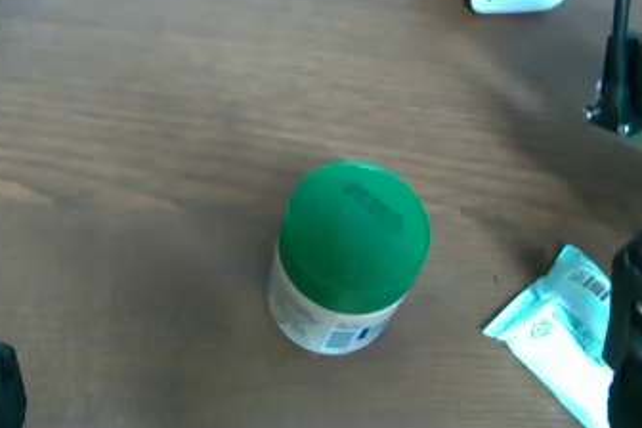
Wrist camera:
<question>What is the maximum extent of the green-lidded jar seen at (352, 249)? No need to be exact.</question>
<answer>Somewhere around 10 cm.</answer>
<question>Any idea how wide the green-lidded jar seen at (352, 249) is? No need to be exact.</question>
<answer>6 cm or so.</answer>
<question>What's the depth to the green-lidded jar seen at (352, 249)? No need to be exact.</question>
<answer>27 cm.</answer>
